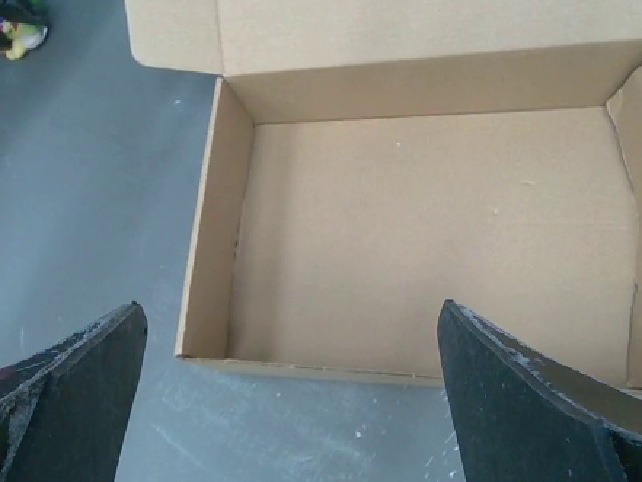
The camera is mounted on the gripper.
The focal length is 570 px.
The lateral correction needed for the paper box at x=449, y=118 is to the right.
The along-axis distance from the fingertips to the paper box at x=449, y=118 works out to 0.23 m.
